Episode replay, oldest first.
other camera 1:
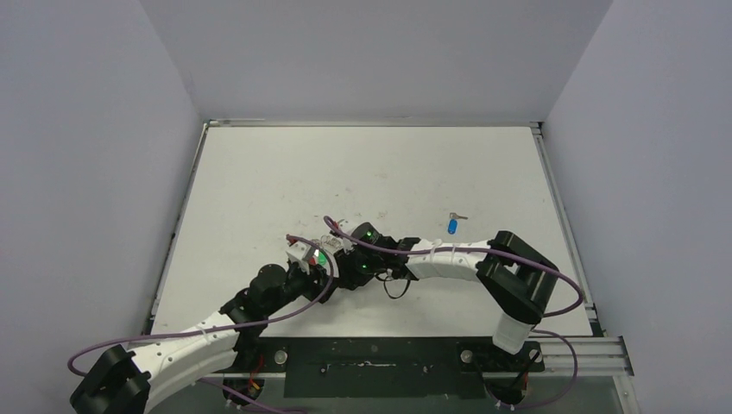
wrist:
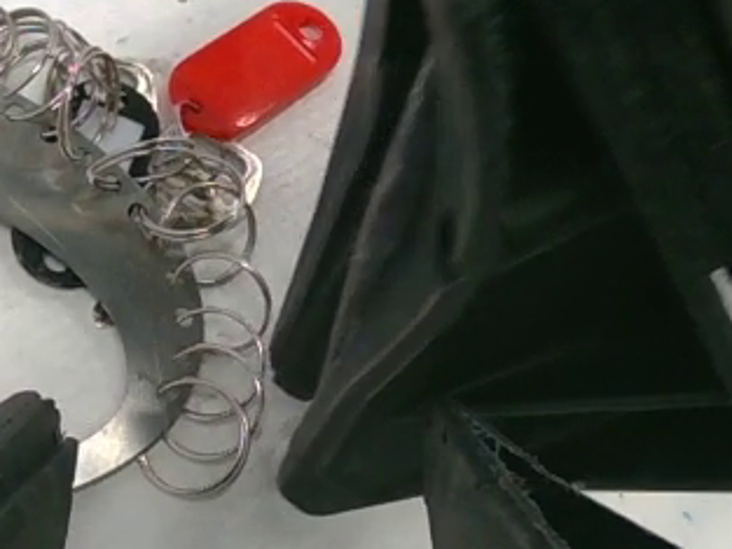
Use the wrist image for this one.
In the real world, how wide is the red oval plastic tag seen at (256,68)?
23 mm.
